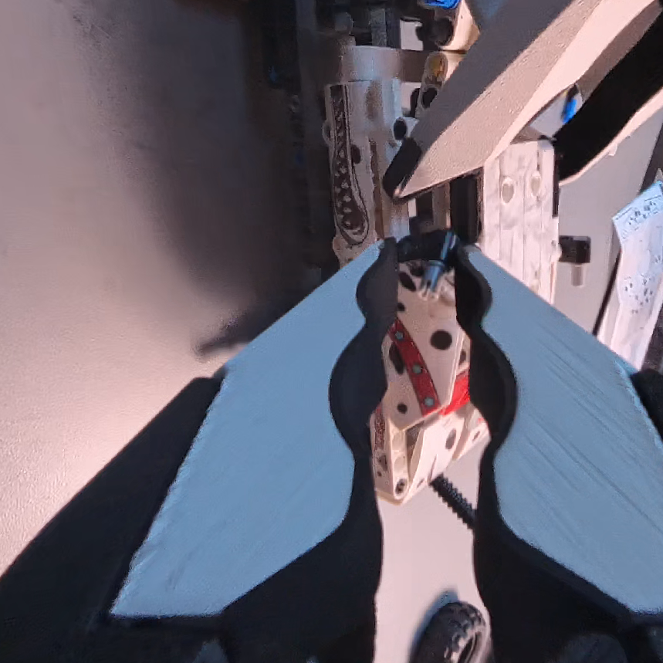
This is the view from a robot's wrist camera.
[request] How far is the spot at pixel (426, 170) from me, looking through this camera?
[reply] 0.143 metres
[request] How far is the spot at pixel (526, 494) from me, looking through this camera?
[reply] 0.073 metres
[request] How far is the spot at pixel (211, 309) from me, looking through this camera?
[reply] 0.210 metres
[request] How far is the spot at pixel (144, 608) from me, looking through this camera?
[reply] 0.069 metres
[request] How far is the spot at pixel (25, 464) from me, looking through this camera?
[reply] 0.183 metres
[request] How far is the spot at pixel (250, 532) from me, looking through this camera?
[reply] 0.074 metres
